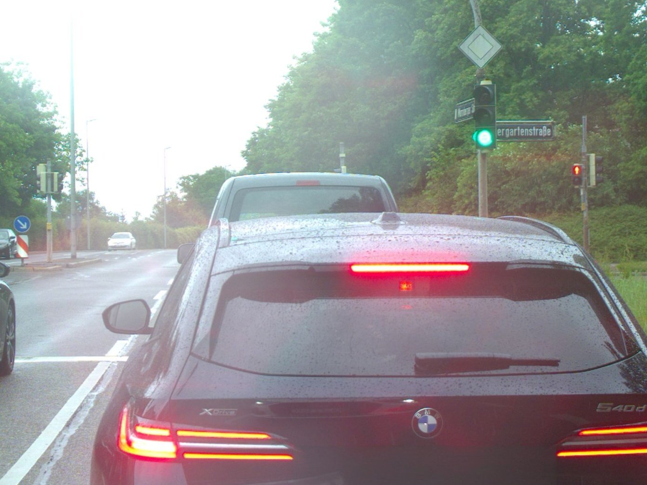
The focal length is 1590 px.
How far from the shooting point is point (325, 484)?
4.17 metres

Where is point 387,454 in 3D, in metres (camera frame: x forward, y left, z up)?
(4.19, -0.17, -0.55)

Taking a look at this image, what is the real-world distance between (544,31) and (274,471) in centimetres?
5511

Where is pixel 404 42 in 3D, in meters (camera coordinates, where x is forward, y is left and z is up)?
(64.40, -3.26, 8.01)

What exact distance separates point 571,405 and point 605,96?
55818 mm

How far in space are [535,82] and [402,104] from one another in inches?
331

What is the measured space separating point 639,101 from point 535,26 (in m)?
6.22

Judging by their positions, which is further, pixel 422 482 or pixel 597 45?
pixel 597 45

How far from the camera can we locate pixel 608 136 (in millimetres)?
51655

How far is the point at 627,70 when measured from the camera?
2337 inches

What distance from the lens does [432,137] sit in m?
58.8

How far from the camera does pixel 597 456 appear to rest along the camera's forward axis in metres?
4.27

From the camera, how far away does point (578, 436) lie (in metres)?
4.17

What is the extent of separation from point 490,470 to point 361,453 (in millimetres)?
339

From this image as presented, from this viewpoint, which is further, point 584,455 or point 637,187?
point 637,187

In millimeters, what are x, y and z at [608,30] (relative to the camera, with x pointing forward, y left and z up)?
(57324, -10190, 7534)

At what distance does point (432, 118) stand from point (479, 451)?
197 ft

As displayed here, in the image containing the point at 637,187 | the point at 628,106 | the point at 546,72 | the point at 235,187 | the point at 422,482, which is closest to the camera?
the point at 422,482

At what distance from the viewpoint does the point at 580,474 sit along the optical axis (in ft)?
13.7

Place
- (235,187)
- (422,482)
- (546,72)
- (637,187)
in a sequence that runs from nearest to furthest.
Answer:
1. (422,482)
2. (235,187)
3. (637,187)
4. (546,72)

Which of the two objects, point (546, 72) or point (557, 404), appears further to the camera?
point (546, 72)

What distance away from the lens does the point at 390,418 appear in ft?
13.8

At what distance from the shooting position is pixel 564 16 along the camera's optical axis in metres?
61.0
